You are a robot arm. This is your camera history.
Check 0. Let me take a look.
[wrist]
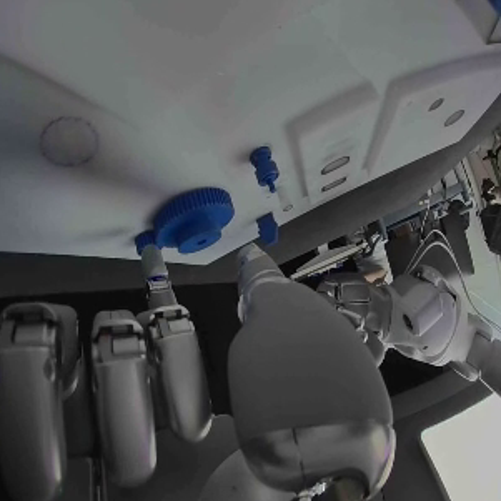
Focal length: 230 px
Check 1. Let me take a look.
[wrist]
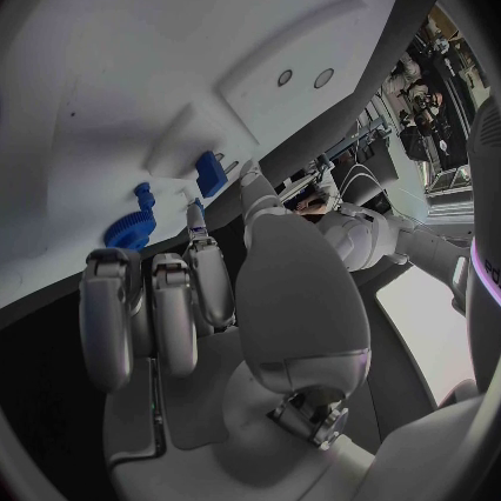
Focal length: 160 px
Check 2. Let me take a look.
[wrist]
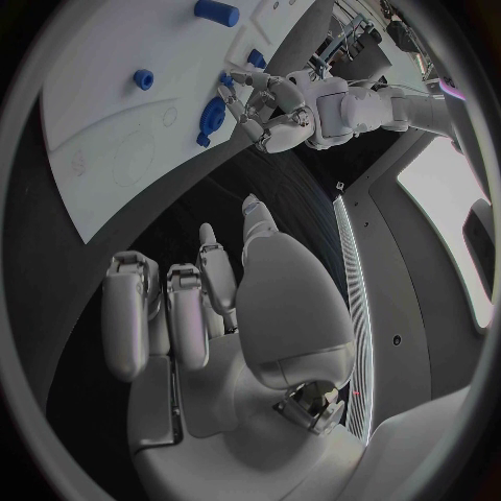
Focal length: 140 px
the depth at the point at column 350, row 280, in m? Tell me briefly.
The depth is 1.495 m.

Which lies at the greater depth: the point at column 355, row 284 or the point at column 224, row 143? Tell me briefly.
The point at column 355, row 284, I'd say.

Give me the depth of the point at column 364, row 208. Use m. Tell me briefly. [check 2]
1.828 m or so.

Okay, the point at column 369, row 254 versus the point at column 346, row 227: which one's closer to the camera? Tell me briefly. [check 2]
That would be the point at column 369, row 254.

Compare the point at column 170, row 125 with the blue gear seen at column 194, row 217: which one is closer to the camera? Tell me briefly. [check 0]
The point at column 170, row 125, I think.

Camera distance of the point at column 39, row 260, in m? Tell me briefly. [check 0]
Maybe 0.124 m.

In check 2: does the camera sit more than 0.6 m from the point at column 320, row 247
Yes.

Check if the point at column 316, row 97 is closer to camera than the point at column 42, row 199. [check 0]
No.

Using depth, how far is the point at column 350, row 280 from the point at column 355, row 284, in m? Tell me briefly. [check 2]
Around 0.104 m, point to point.

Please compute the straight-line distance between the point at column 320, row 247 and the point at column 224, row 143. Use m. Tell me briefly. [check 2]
1.470 m

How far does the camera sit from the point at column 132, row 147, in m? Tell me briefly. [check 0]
The depth is 0.085 m.

